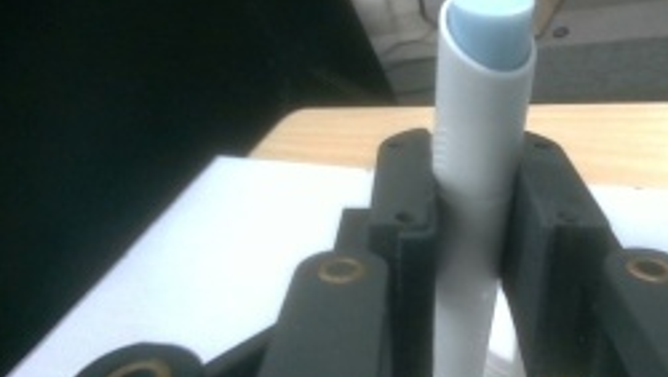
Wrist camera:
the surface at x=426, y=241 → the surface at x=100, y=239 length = 1269 millimetres.
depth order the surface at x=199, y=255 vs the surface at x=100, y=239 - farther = The surface at x=100, y=239.
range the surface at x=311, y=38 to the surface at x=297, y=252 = 1087 millimetres.
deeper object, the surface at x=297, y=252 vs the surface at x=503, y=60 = The surface at x=297, y=252.
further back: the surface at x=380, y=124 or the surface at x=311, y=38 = The surface at x=311, y=38.
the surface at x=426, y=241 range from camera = 76 millimetres.
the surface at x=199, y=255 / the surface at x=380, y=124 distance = 186 millimetres.
